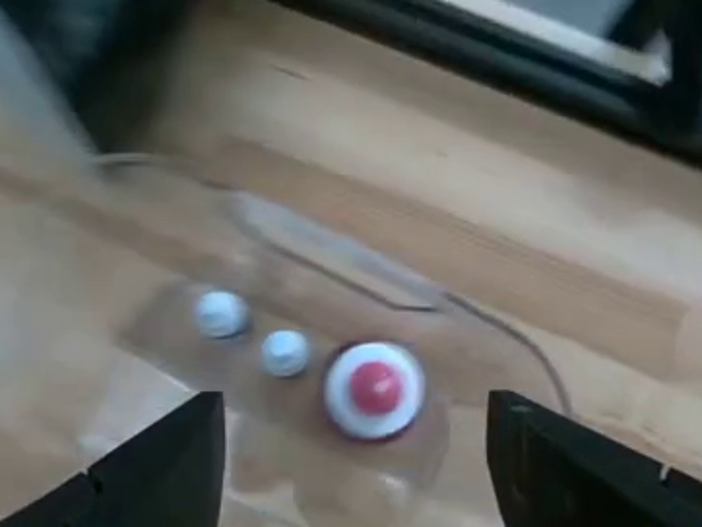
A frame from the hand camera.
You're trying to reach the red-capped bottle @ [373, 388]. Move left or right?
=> right
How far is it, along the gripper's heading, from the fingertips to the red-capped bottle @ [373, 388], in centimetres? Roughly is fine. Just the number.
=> 9
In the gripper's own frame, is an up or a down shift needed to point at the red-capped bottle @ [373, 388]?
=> down
